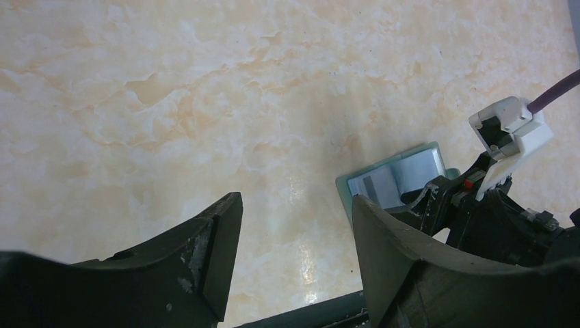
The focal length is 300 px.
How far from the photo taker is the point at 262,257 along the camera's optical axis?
31.0 centimetres

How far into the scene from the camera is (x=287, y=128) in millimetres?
336

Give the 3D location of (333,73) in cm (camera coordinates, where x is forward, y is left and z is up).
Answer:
(36.7, -4.8, 11.3)

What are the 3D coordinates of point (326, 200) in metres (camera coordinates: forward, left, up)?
(0.344, -0.037, -0.042)

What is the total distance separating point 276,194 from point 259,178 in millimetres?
26

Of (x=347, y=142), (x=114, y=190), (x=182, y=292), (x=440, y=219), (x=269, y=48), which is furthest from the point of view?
(x=347, y=142)

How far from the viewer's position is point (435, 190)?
0.240m

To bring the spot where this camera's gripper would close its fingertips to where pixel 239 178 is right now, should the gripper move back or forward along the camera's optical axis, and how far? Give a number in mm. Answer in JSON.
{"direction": "forward", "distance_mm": 161}

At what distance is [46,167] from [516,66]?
673 mm

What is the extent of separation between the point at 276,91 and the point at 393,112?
16.4 centimetres

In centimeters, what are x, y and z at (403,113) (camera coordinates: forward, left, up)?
(40.1, -14.8, 6.9)

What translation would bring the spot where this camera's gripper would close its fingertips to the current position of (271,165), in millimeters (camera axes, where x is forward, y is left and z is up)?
(175, 25, 18)

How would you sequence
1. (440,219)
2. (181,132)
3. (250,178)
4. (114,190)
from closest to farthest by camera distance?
(440,219), (114,190), (181,132), (250,178)

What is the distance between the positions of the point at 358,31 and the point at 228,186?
262mm

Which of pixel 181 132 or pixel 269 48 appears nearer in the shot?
pixel 181 132

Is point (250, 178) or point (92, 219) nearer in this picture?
point (92, 219)

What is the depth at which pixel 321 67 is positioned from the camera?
1.186 ft

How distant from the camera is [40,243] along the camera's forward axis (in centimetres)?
24.3

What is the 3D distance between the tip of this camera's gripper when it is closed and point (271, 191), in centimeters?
17.4

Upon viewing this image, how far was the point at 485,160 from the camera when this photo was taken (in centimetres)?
27.6

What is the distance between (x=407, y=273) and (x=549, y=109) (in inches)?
25.13

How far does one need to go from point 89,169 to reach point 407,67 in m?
0.400

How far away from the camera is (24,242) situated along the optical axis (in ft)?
0.784

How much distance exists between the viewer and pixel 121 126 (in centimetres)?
27.4

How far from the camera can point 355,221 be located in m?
0.140

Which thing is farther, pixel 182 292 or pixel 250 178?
pixel 250 178

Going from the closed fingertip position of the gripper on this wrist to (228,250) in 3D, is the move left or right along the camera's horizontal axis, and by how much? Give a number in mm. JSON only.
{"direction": "left", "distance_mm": 27}
